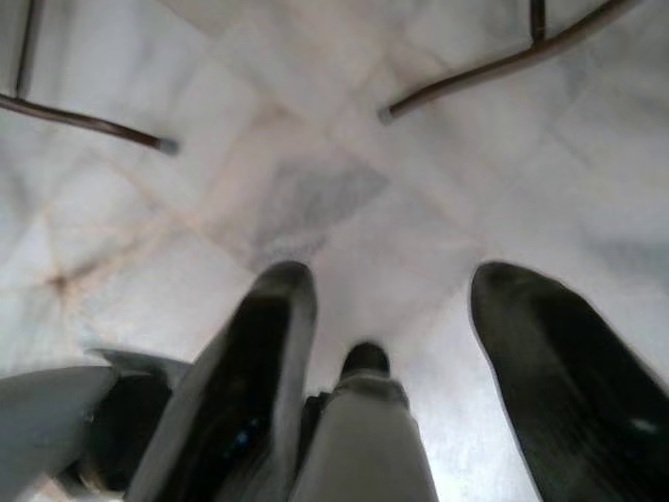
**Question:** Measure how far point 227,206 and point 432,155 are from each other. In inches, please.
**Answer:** It comes to 14 in.

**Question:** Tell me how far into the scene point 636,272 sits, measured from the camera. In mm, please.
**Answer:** Its depth is about 591 mm.

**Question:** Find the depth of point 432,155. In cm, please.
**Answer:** It's 66 cm away.

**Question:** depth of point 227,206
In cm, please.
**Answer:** It's roughly 71 cm from the lens.

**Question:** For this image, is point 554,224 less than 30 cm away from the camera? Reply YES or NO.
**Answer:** NO

